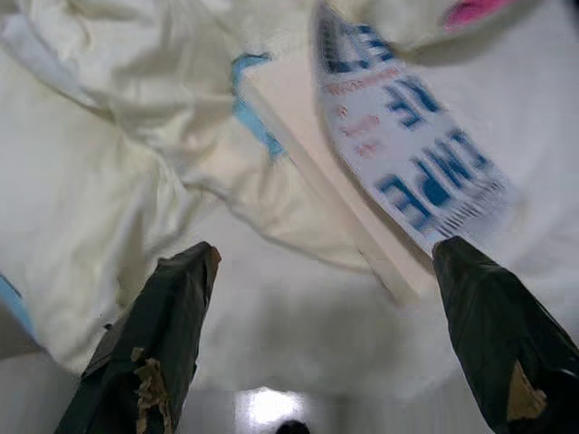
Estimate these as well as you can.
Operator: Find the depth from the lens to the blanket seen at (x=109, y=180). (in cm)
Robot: It's about 23.4 cm away.
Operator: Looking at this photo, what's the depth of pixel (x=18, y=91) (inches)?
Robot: 9.3 in from the camera.
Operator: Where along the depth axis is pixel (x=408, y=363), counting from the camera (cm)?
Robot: Depth: 29.6 cm.
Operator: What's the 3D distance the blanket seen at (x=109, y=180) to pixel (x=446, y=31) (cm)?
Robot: approx 28.6 cm
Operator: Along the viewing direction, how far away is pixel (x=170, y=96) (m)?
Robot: It's roughly 0.216 m from the lens.
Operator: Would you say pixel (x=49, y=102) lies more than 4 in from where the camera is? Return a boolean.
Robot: true
